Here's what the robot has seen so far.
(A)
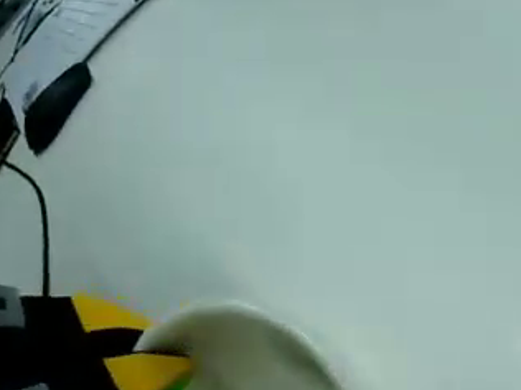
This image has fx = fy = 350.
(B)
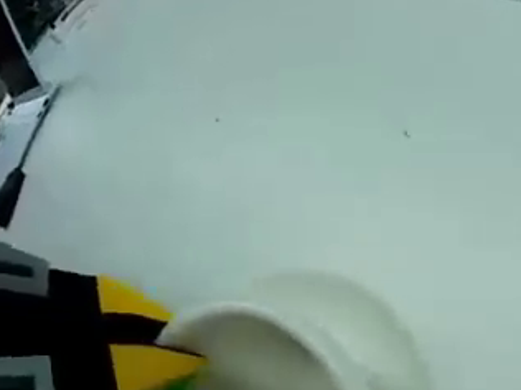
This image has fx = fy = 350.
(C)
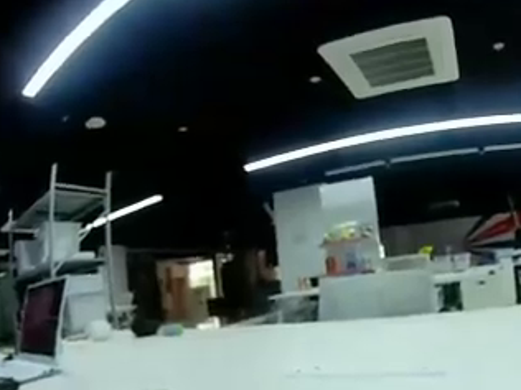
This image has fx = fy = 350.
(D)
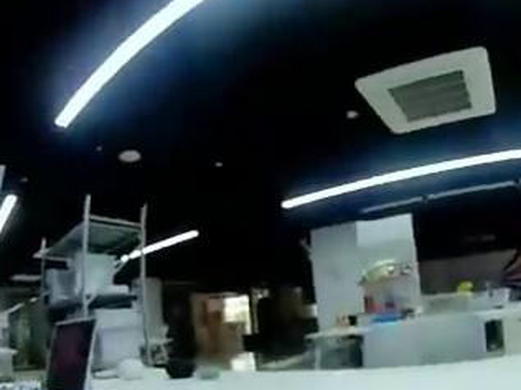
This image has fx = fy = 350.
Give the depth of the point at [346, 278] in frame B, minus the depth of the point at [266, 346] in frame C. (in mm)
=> -664 mm
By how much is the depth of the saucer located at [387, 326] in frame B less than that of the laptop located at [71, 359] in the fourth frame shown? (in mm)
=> 645 mm
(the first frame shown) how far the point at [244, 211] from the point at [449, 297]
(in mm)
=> approx. 117 mm
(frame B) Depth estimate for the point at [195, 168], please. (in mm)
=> approx. 260 mm
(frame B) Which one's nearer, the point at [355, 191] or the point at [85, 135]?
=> the point at [355, 191]
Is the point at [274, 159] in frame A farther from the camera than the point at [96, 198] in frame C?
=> no
